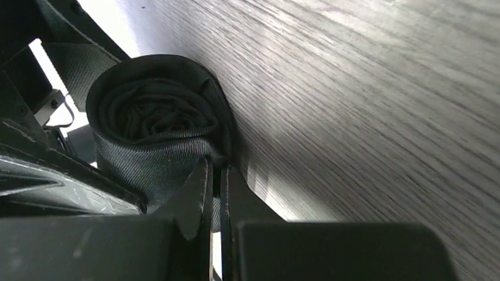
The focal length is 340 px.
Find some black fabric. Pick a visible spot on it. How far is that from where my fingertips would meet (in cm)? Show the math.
Where the fingertips would meet: pixel (219, 166), depth ≈ 14.9 cm
Black fabric: pixel (160, 117), depth ≈ 15.2 cm
Forward = object depth − fingertip depth = 15.2 − 14.9 = 0.3 cm
Right of the fingertips ≈ -2.7 cm
Down from the fingertips ≈ -2.2 cm
Straight-line distance = √(forward² + right² + down²) = √(0.3² + (-2.7)² + (-2.2)²) = 3.5 cm
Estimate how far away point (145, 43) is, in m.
0.218
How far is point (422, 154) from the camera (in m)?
0.073
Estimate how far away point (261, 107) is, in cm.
12.4
